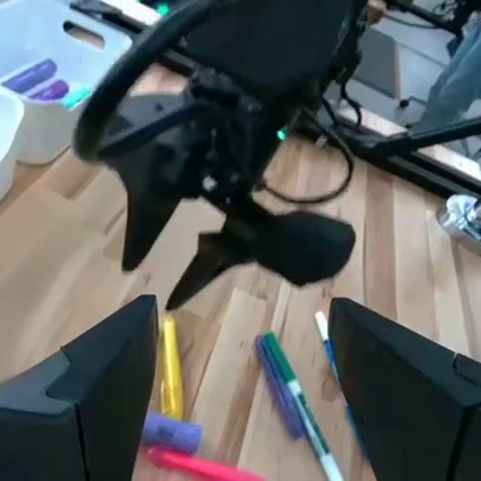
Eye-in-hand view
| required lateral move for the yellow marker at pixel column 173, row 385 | left |
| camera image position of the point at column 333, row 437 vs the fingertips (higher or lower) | lower |
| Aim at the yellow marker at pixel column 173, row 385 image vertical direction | down |
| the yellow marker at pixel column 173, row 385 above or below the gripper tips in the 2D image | below |
